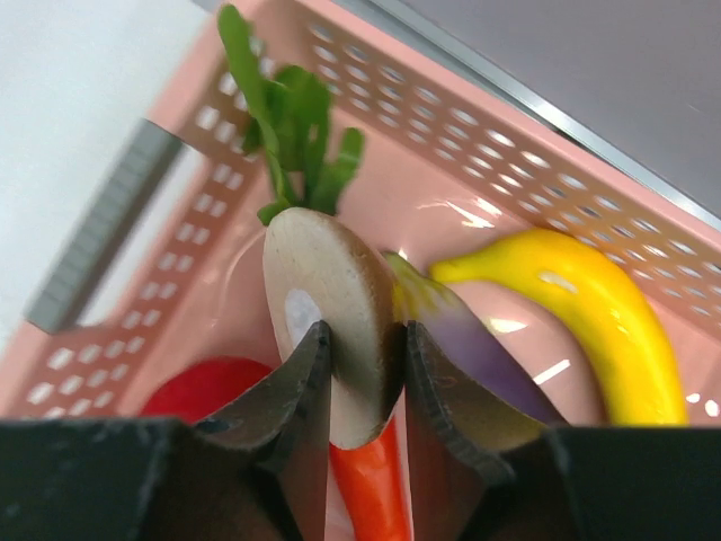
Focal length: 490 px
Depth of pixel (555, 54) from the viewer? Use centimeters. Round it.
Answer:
24
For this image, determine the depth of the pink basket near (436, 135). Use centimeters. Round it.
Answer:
21
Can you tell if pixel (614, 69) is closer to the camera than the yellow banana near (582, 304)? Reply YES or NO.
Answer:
NO
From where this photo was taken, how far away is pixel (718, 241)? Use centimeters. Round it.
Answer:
16
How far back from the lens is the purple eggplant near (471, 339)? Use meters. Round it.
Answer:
0.21
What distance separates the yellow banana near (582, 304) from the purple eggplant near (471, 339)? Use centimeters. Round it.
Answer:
5
